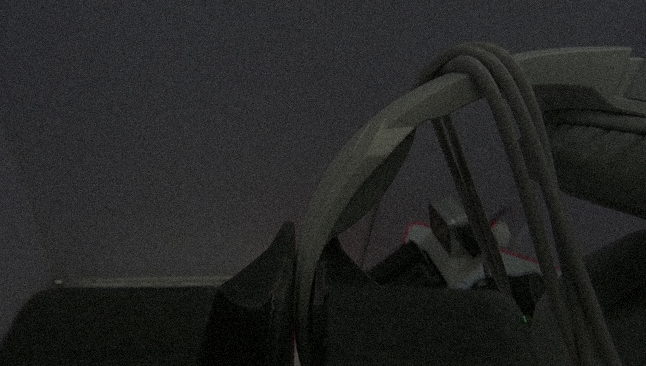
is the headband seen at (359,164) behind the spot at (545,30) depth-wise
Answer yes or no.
no
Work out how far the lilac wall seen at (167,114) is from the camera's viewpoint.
That's 570 mm.
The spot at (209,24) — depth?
The spot at (209,24) sits about 503 mm away.
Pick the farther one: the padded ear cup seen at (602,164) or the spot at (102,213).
The spot at (102,213).
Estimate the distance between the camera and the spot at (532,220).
I'd estimate 102 mm.
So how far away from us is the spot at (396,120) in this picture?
Approximately 96 mm.
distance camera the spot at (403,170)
Close to 739 mm.
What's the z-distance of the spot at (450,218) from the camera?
About 294 mm.
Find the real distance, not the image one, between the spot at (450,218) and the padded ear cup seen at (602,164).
It comes to 193 mm.
